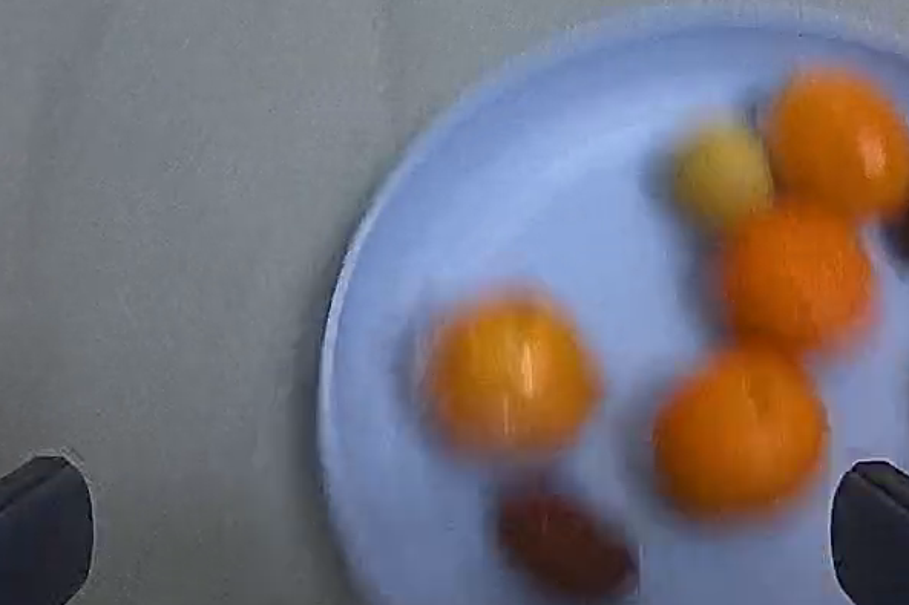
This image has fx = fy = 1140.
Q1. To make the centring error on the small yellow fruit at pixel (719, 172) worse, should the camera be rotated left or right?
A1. Left

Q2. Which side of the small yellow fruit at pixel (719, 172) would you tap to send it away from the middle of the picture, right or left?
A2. Left

